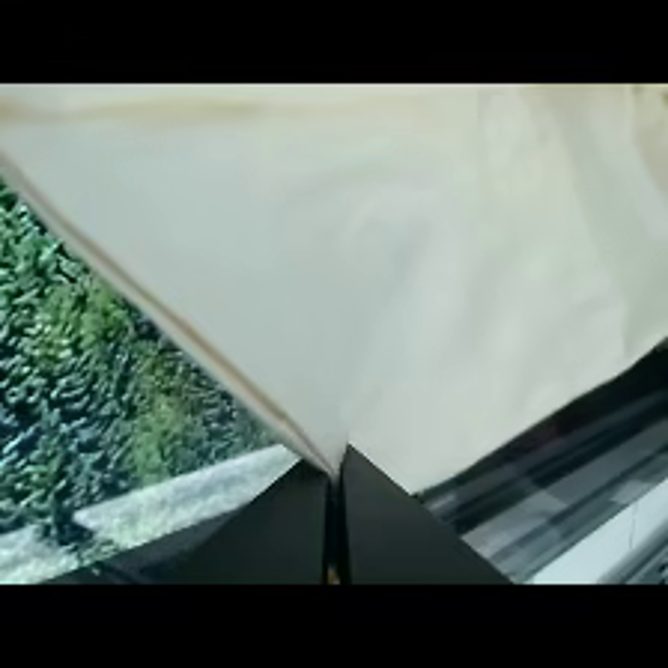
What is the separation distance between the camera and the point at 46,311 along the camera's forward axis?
0.811ft

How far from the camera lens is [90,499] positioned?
0.855 feet

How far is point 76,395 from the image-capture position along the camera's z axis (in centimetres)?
25.5

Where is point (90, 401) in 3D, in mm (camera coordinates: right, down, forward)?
(-80, 20, 259)

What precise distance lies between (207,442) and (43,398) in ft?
0.228

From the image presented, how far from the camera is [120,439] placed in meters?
0.267

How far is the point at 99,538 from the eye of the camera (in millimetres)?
263

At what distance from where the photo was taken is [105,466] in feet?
0.865

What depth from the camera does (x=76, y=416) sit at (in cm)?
25.6

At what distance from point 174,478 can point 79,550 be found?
0.144 ft

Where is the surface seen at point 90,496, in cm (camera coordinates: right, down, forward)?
(-8.0, 5.5, 26.1)

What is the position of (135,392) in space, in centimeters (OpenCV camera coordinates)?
(-6.6, 1.7, 27.0)

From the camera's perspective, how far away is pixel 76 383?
255 mm

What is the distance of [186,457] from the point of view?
0.285 meters

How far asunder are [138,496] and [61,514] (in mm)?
30

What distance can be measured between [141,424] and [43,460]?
0.038 m
